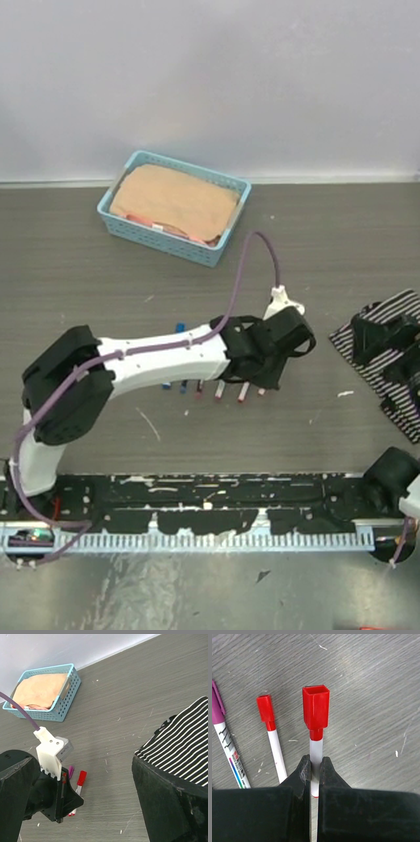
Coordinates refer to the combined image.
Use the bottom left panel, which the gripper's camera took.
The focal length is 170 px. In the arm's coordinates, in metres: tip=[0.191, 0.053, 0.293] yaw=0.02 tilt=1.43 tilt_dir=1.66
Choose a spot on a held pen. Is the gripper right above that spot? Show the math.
Held pen: pixel (81, 779)
Going straight down, the gripper lands at: (141, 809)
Error right in the image ≈ -0.142 m
Error up in the image ≈ 0.084 m
Image right, in the arm's axes = (cos(yaw), sin(yaw)) = (cos(0.02), sin(0.02)) = (1.000, 0.020)
Image up, in the arm's axes = (-sin(yaw), cos(yaw)) = (-0.020, 1.000)
Move = error right × image right + error up × image up = -0.142 × (1.000, 0.020) + 0.084 × (-0.020, 1.000) = (-0.144, 0.081) m
Target = tip + move = (0.191, 0.053) + (-0.144, 0.081) = (0.047, 0.134) m
Distance to move = √((-0.144)² + 0.081²) = 0.165 m
Lined up (within 0.02 m)? 0.165 ≥ 0.02, so no
